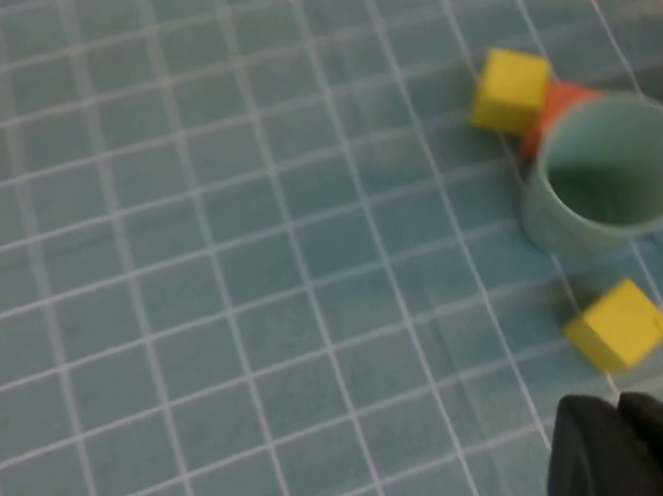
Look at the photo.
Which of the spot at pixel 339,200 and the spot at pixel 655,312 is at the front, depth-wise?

spot at pixel 655,312

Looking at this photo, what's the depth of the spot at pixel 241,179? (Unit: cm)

44.1

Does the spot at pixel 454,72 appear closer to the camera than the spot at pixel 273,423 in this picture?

nope

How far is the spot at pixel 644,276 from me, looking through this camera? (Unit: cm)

41.9

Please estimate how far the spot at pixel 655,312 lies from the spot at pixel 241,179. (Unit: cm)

24.6

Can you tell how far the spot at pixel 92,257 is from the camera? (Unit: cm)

42.4

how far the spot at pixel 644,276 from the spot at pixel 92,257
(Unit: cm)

32.2

